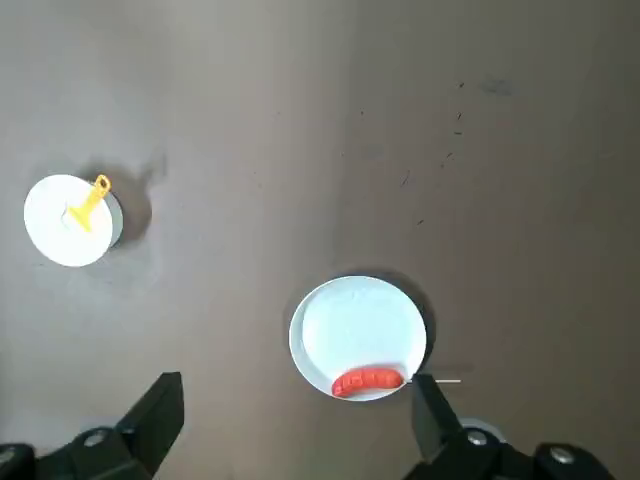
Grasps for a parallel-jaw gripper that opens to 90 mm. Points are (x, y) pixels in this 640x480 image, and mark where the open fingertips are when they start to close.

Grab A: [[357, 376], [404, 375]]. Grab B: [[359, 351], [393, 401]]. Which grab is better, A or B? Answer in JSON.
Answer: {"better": "B", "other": "finger_hits_object"}

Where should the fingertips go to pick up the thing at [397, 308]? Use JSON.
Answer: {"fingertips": [[350, 359], [392, 396]]}

